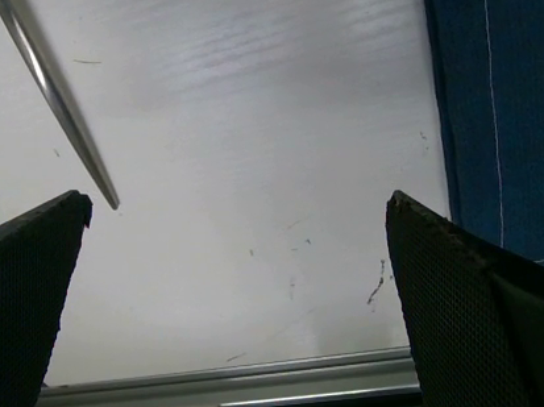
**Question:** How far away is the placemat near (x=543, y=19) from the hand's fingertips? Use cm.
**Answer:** 13.5

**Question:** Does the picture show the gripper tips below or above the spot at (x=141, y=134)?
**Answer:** below

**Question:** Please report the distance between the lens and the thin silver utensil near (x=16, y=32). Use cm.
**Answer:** 20.5

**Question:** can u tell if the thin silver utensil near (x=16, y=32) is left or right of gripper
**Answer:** left

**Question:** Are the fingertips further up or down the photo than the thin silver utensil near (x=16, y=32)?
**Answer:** down

